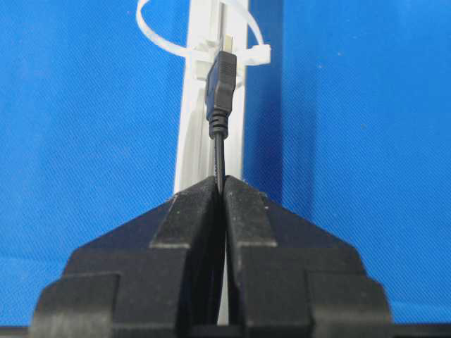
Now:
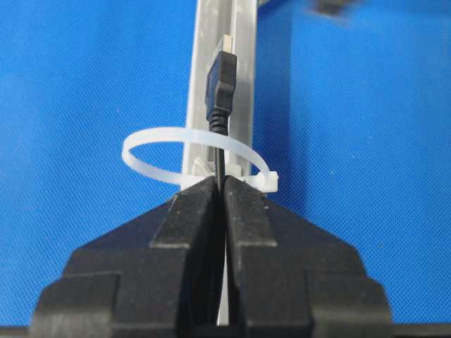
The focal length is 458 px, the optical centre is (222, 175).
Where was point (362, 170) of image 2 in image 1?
[345, 67]
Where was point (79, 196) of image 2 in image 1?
[94, 85]
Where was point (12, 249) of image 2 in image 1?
[36, 127]
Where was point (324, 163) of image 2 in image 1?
[311, 60]
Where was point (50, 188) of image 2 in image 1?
[68, 78]
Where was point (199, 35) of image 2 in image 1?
out of view
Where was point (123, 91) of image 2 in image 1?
out of view
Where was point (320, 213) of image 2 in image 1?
[307, 101]
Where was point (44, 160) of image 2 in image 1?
[62, 55]
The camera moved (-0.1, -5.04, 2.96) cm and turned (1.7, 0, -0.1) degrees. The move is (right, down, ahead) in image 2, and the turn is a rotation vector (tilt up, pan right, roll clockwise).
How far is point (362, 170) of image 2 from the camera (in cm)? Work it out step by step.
Same point in image 1: (345, 67)
Lens distortion: small
With the camera's turn undone = (345, 67) rotated by (-1.7, 0, 0.1) degrees = (344, 81)
Shift in y = 81 − 170 = -89 px
Pixels from centre = 81 − 175 = -94 px
Depth = (focal length × move down − pixels from centre × move ahead) / shift = (458 × (-5.04) − (-94) × 2.96) / (-89) = (-2308.32 − (-278.24)) / (-89) = -2030.08 / (-89) = 22.8 cm
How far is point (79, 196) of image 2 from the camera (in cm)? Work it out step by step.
Same point in image 1: (94, 85)
Lens distortion: small
With the camera's turn undone = (94, 85) rotated by (-1.7, 0, 0.1) degrees = (95, 99)
Shift in y = 99 − 196 = -97 px
Pixels from centre = 99 − 175 = -76 px
Depth = (focal length × move down − pixels from centre × move ahead) / shift = (458 × (-5.04) − (-76) × 2.96) / (-97) = (-2308.32 − (-224.96)) / (-97) = -2083.36 / (-97) = 21.5 cm
